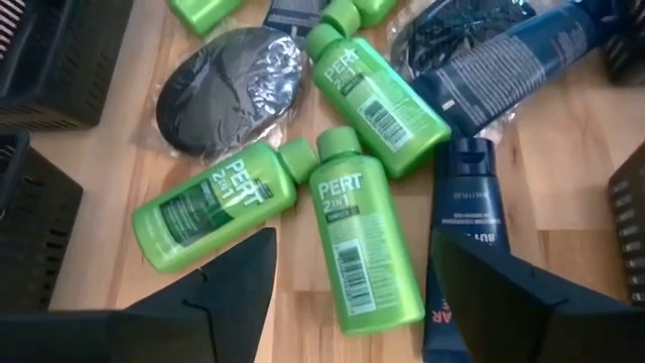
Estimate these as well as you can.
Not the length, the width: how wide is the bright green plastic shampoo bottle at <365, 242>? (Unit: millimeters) Around 37 mm across.
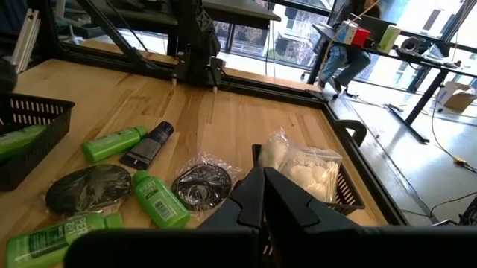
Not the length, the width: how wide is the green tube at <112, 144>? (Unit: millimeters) Around 35 mm across.
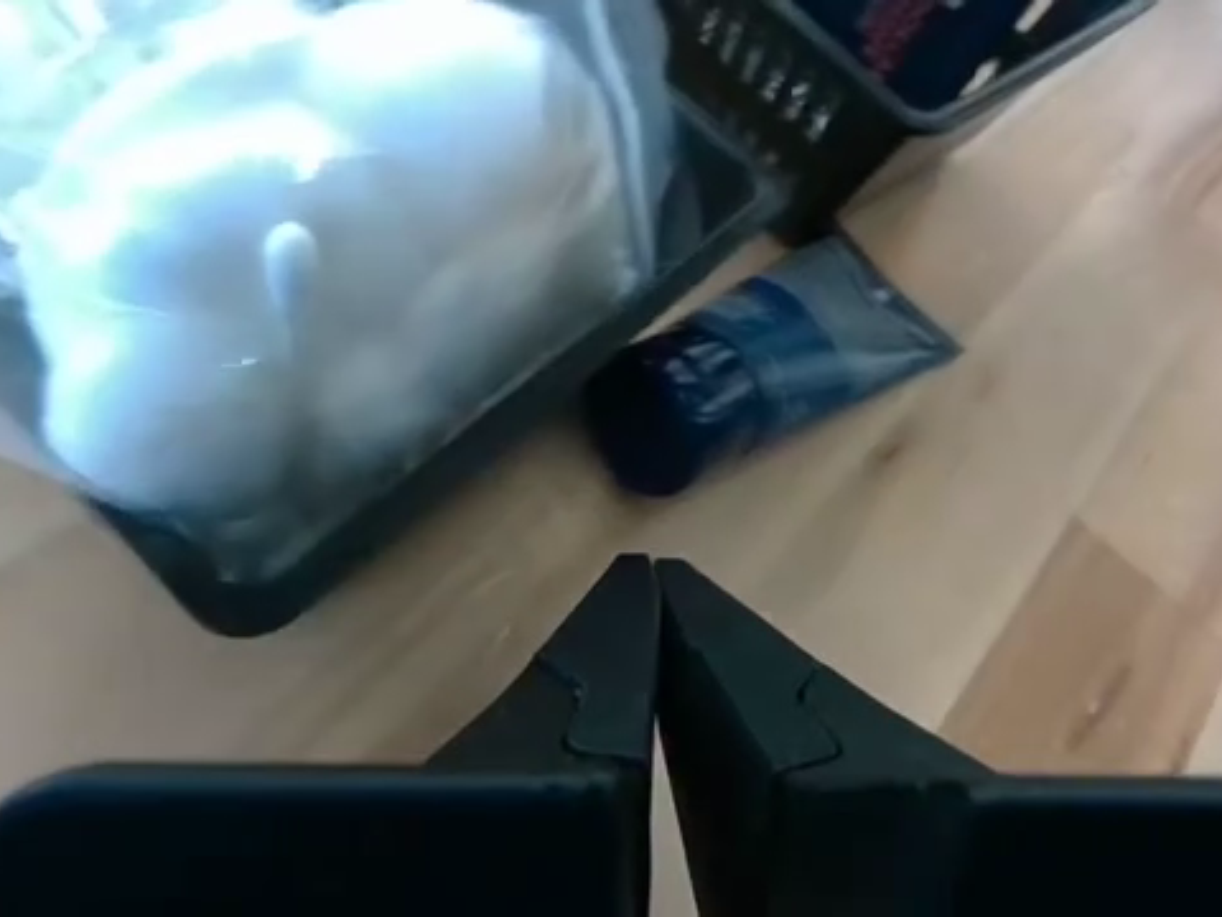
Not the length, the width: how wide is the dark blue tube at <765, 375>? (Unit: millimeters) Around 32 mm across.
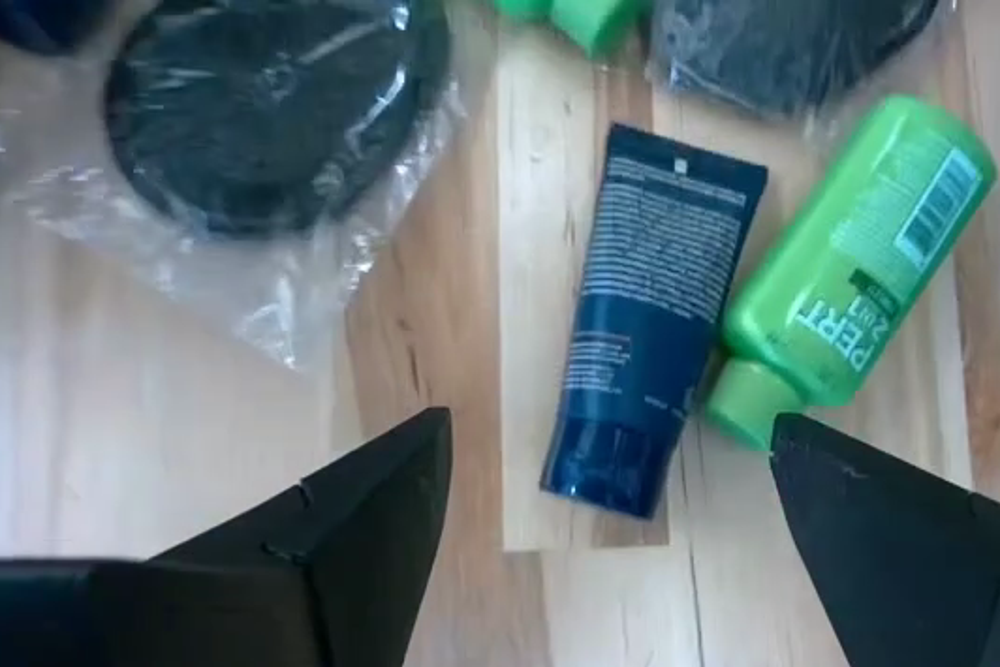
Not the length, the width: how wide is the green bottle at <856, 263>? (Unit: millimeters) Around 35 mm across.
